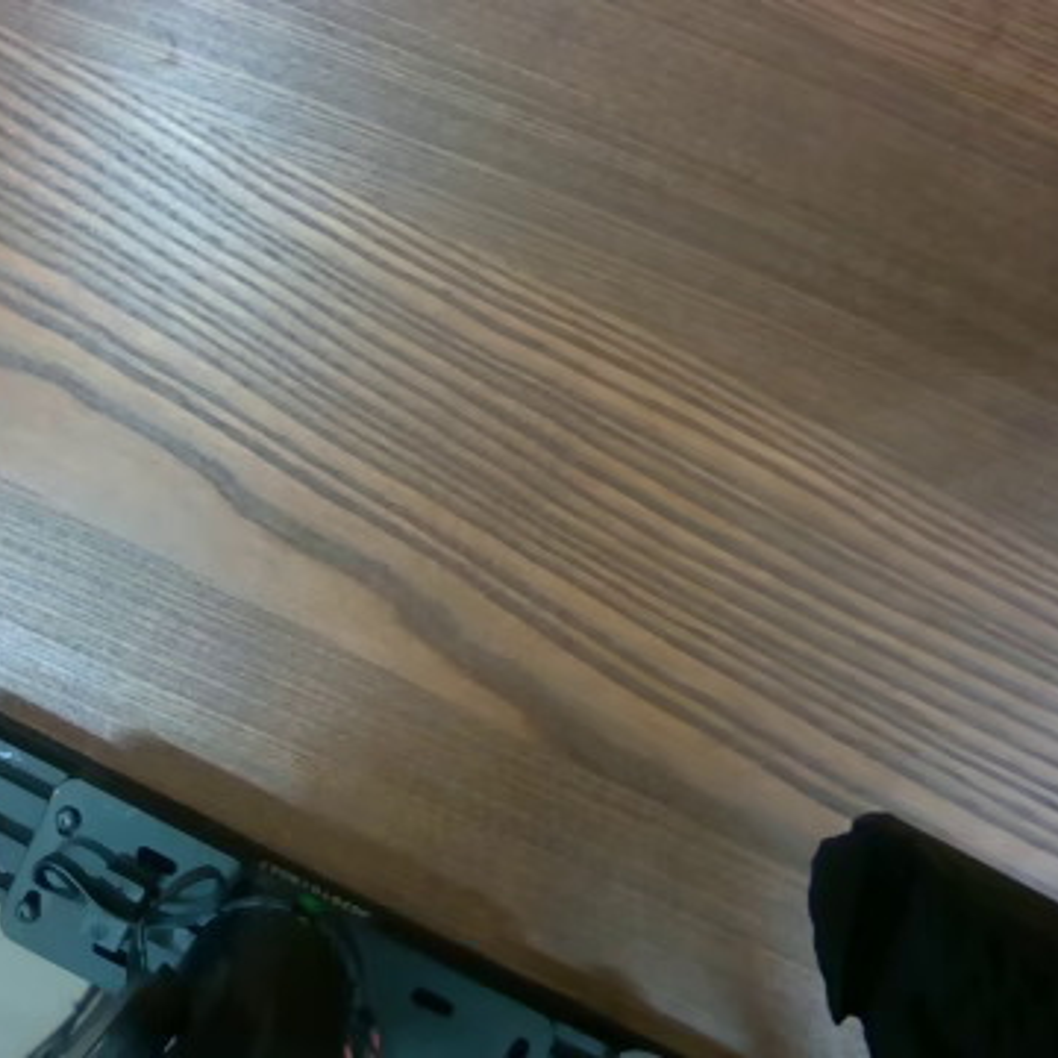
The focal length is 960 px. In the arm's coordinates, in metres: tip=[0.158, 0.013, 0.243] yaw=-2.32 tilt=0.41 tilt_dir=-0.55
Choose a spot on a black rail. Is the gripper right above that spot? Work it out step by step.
Black rail: at (451, 956)
Where the gripper would land: (446, 583)
Gap right in the picture ~ 0.003 m
Gap up in the picture ~ -0.130 m
Picture right, in the arm's axes = (cos(yaw), sin(yaw)) = (cos(-2.32), sin(-2.32)) = (-0.681, -0.732)
Picture up, in the arm's axes = (-sin(yaw), cos(yaw)) = (0.732, -0.681)
Move = gap right * picture right + gap up * picture up = 0.003 * (-0.681, -0.732) + (-0.130) * (0.732, -0.681) = (-0.097, 0.086) m
Goal = tip + move = (0.158, 0.013) + (-0.097, 0.086) = (0.061, 0.099) m
Distance to move = sqrt((-0.097)**2 + 0.086**2) = 0.130 m
Lined up (within 0.02 m)? 0.130 >= 0.02, so no
